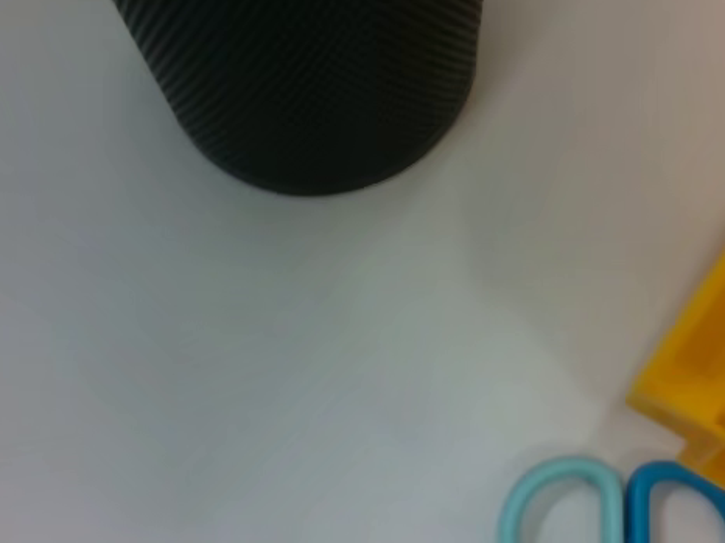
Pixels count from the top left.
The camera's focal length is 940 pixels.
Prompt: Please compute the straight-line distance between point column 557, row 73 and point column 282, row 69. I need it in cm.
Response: Somewhere around 8.5cm.

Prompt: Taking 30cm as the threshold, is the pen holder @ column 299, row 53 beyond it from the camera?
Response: No.

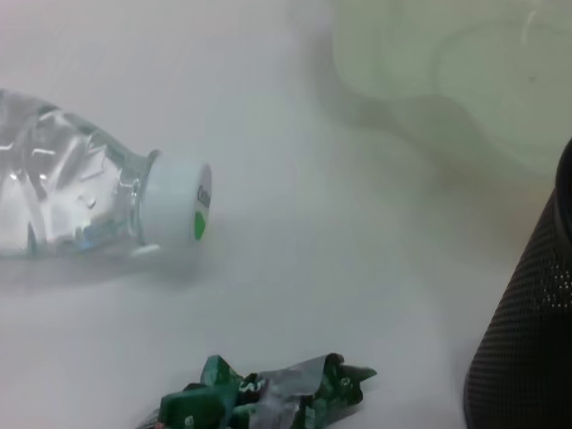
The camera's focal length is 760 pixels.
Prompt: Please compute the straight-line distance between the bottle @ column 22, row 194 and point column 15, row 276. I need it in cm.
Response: Somewhere around 4.4cm.

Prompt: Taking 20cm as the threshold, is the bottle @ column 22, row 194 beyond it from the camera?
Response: Yes.

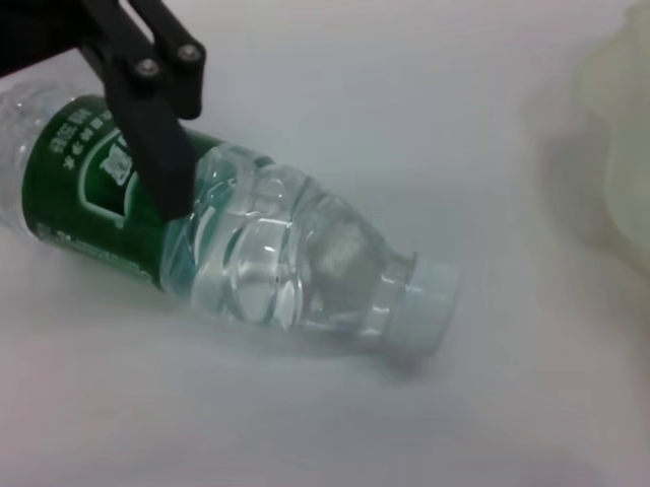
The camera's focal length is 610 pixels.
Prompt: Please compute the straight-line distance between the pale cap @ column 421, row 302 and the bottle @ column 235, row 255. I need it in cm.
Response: Somewhere around 6.3cm.

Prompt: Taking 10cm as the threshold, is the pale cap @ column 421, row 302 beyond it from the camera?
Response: Yes.

